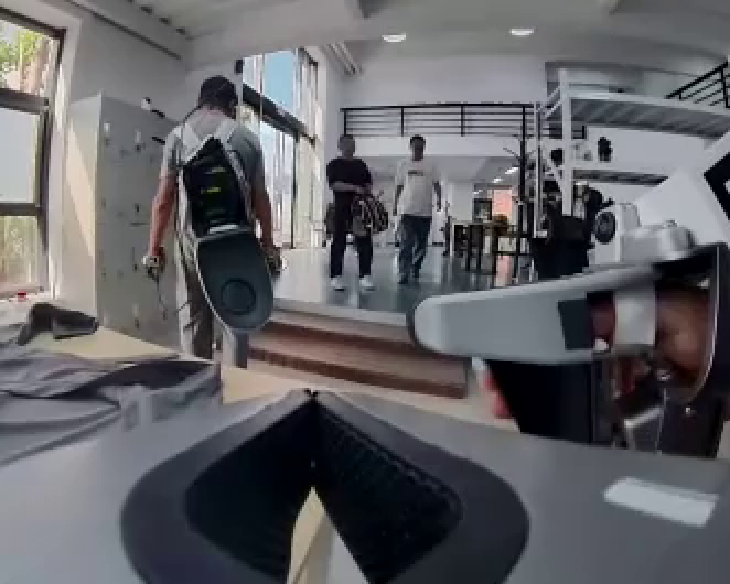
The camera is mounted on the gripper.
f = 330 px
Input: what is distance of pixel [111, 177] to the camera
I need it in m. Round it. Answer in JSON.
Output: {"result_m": 1.72}
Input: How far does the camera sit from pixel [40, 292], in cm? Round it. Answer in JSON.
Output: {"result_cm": 190}
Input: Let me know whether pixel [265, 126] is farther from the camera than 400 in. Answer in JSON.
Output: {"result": false}
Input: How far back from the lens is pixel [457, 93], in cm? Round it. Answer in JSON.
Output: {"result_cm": 524}
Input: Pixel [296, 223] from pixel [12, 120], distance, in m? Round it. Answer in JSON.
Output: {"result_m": 4.46}
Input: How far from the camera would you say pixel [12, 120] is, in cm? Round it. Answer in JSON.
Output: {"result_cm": 135}
